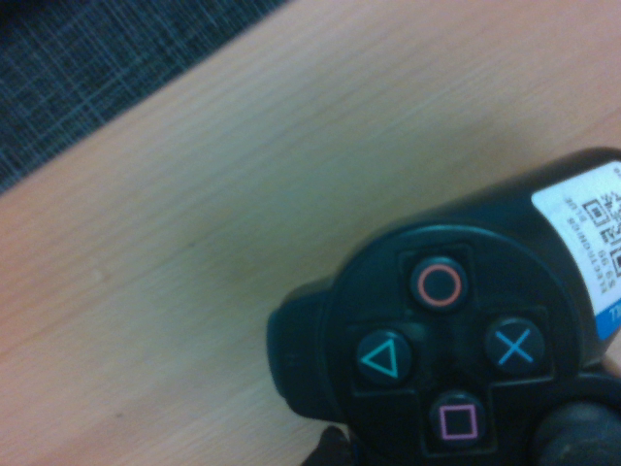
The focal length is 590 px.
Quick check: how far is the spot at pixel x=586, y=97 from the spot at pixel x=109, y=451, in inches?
Roughly 5.9 in.
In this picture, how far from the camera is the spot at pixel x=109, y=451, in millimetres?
Roughly 155 mm.
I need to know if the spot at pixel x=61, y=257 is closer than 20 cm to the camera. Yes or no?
Yes.
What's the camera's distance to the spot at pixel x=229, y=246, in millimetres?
Roughly 150 mm.
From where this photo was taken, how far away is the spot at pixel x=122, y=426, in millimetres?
Roughly 154 mm.
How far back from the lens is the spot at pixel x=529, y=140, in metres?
Roughly 0.147 m.
